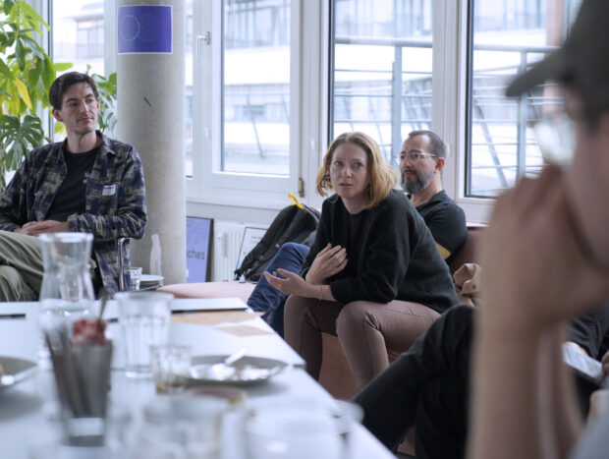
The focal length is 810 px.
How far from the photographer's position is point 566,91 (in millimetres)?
646

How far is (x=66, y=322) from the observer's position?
106 centimetres

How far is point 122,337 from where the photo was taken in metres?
1.26

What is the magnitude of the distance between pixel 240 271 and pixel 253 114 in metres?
1.63

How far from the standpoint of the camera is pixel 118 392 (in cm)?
120

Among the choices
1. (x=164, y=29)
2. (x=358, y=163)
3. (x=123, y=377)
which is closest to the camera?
(x=123, y=377)

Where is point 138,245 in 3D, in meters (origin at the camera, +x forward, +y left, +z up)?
(5.00, 1.02, -0.10)

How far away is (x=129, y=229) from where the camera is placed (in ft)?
11.6

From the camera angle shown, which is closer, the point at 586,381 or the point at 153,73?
the point at 586,381

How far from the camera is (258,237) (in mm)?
5387

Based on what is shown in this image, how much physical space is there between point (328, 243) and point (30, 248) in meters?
1.23

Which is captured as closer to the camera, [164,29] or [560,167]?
[560,167]

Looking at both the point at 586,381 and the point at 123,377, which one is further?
the point at 586,381

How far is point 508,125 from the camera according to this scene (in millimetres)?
4391

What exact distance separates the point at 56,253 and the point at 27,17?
4.79 meters

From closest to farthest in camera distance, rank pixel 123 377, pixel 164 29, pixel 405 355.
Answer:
pixel 123 377 → pixel 405 355 → pixel 164 29

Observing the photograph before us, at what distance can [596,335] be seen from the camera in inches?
104

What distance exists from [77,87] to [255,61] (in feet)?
6.71

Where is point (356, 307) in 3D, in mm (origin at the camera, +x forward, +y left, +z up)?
(2959, -188, -282)

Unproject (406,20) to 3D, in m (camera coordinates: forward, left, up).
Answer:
(4.78, -0.60, 1.23)

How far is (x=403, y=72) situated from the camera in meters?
4.85

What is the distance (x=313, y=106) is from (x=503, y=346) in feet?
14.9

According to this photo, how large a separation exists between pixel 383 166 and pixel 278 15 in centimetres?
258
